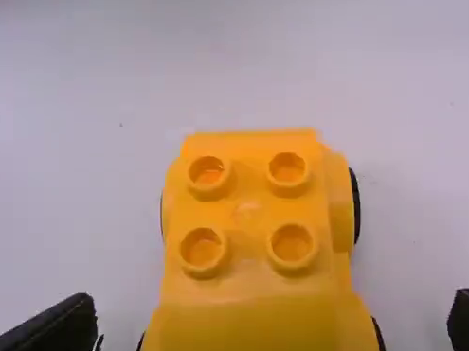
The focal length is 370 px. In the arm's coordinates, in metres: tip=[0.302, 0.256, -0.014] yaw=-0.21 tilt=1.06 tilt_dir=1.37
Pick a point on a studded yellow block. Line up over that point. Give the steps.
Studded yellow block: pixel (259, 318)
Spot straight below the gripper: (274, 312)
Error right in the image ≈ -0.003 m
Error up in the image ≈ -0.007 m
Image right, in the arm's axes = (cos(yaw), sin(yaw)) = (cos(-0.21), sin(-0.21)) = (0.978, -0.208)
Image up, in the arm's axes = (-sin(yaw), cos(yaw)) = (0.208, 0.978)
Move = error right · image right + error up · image up = -0.003 · (0.978, -0.208) + (-0.007) · (0.208, 0.978) = (-0.004, -0.006) m
Goal = tip + move = (0.302, 0.256) + (-0.004, -0.006) = (0.298, 0.250) m
Distance to move = √((-0.004)² + (-0.006)²) = 0.007 m
Lined up before moving (within 0.02 m)? 0.007 < 0.02, so yes
